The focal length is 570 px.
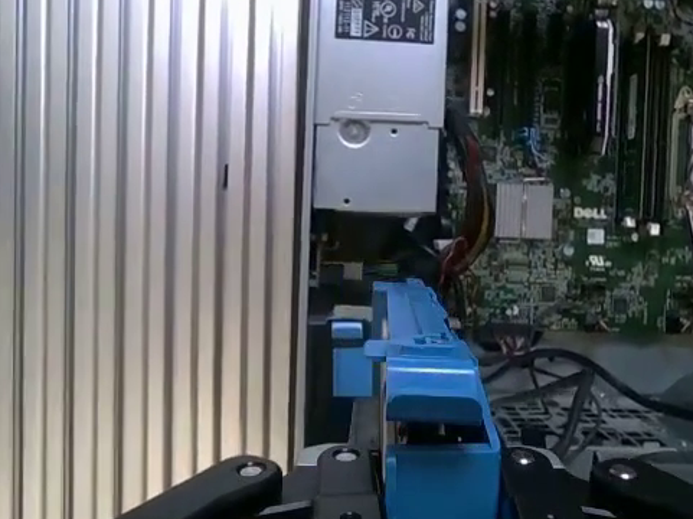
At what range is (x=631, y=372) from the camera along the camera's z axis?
441 mm

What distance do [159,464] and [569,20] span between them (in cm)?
47.8

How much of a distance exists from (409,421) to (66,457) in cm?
45.4

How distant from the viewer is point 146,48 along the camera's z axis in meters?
0.451

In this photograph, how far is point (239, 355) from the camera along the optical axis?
1.514ft

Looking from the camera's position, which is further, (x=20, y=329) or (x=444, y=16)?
(x=20, y=329)

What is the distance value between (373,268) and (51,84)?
0.304m

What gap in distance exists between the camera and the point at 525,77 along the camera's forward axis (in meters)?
0.422

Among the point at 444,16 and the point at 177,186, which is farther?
the point at 177,186

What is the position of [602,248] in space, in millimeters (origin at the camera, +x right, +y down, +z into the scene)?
(200, -8, 429)

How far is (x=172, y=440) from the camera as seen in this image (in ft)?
1.536

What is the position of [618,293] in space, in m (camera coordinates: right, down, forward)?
(0.214, 0.027, 0.431)

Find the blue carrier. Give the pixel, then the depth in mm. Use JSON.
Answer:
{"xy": [432, 428], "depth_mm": 109}

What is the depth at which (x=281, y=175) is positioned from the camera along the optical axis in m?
0.454

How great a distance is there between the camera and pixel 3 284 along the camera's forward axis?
46.2 centimetres

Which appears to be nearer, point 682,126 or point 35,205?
point 682,126

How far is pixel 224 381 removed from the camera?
18.31 inches

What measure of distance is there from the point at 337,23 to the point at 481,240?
166 millimetres
